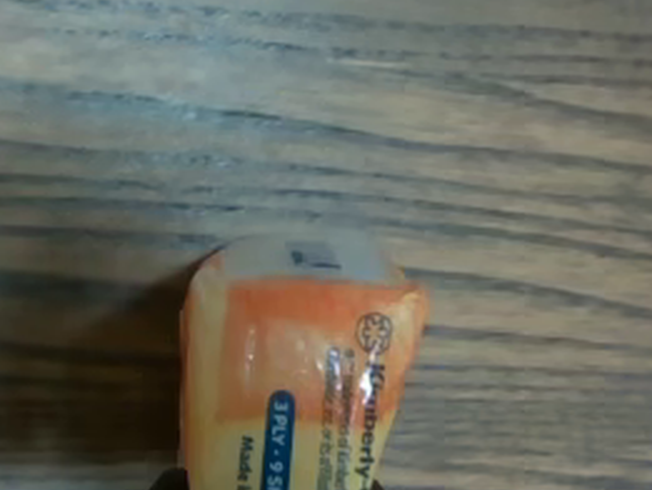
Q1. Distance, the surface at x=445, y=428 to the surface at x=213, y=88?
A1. Straight line: 2.8 in.

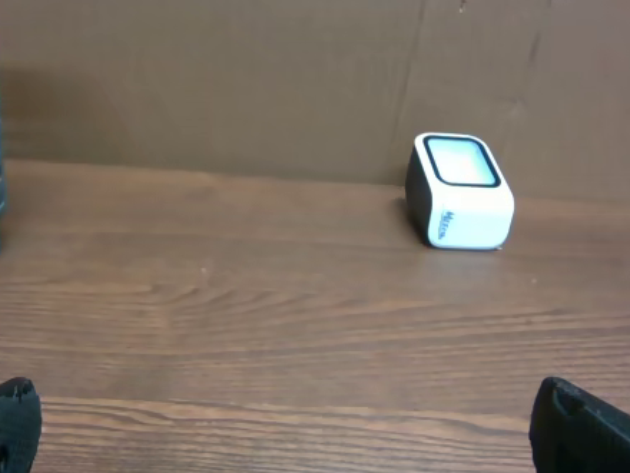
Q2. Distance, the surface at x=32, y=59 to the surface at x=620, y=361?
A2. Straight line: 26.7 in.

